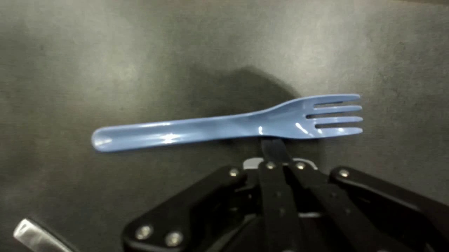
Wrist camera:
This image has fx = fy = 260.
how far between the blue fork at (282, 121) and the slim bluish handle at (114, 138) 11.7 cm
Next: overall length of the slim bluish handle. 11.5 cm
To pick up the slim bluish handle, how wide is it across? 1.5 cm
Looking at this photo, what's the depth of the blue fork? 16.6 cm
